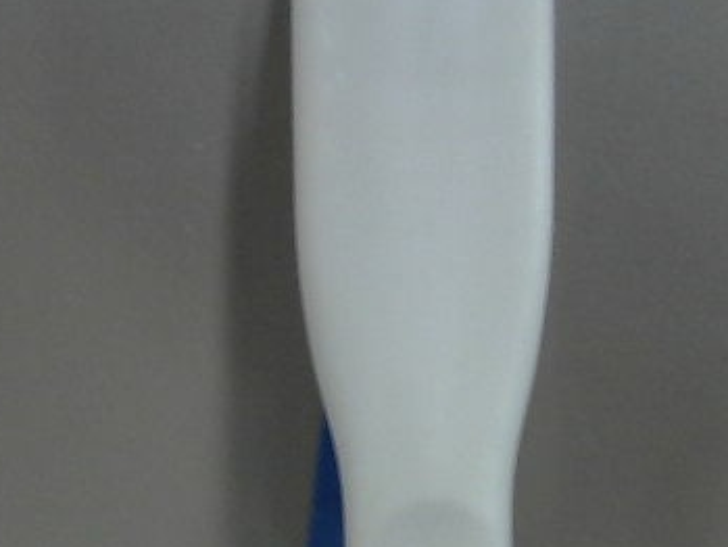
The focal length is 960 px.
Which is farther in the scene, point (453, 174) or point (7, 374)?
point (7, 374)

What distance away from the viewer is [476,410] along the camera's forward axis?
0.14 m

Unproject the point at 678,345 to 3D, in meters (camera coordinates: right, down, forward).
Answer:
(0.075, 0.017, 0.232)

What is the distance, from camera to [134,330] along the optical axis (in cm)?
23.5

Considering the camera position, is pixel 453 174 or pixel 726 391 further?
pixel 726 391

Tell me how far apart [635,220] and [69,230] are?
0.14 m

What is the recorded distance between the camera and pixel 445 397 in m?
0.14

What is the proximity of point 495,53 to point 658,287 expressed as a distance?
110 mm

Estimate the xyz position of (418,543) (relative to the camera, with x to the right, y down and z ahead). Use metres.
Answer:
(0.007, 0.037, 0.134)

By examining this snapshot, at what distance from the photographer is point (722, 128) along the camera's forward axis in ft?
0.77

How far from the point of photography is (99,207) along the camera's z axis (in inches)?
9.32

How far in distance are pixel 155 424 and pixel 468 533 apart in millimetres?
119

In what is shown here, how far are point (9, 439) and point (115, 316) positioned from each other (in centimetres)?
4.0

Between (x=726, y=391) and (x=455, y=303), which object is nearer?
(x=455, y=303)

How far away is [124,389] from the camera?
234 mm

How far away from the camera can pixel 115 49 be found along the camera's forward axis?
239 mm

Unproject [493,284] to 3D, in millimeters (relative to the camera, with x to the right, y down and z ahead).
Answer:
(18, 2, 138)

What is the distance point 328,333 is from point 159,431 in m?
0.11

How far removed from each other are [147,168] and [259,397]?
6.3 centimetres

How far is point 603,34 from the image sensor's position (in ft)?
0.77

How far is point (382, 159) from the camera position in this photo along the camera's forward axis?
0.14 metres
